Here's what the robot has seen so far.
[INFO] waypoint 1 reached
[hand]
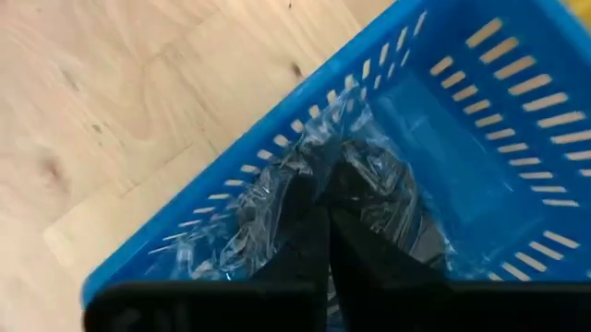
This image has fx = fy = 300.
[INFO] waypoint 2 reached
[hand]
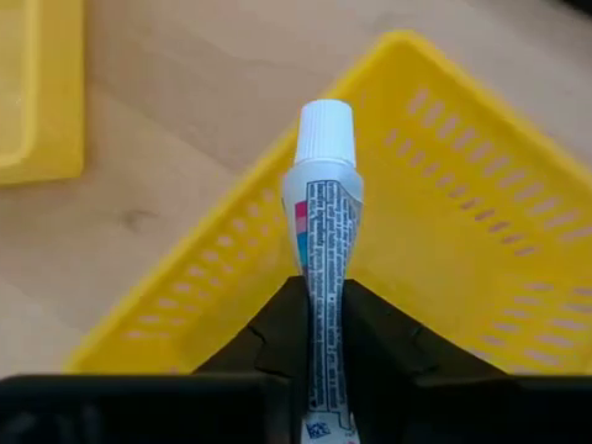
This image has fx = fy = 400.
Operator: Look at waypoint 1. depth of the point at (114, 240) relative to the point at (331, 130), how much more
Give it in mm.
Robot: The additional distance from the camera to the point at (114, 240), beyond the point at (331, 130), is 22 mm.
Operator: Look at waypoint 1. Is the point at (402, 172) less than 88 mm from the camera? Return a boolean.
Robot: false
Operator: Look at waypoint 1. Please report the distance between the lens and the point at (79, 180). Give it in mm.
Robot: The camera depth at the point at (79, 180) is 148 mm.
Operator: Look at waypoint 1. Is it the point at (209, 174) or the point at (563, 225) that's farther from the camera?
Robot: Of the point at (209, 174) and the point at (563, 225), the more distant from the viewpoint is the point at (563, 225).
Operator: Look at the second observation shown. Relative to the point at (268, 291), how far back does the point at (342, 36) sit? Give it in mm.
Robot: The range offset of the point at (342, 36) beyond the point at (268, 291) is 27 mm.
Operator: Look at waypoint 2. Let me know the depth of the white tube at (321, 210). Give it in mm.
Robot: The distance from the camera to the white tube at (321, 210) is 98 mm.
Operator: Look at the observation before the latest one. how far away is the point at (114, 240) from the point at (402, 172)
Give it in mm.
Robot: From the point at (402, 172) to the point at (114, 240) it is 140 mm.
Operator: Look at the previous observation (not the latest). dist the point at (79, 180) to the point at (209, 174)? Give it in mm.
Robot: The vector from the point at (79, 180) to the point at (209, 174) has a length of 98 mm.
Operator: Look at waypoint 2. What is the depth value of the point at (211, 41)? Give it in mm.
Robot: The distance between the lens and the point at (211, 41) is 189 mm.
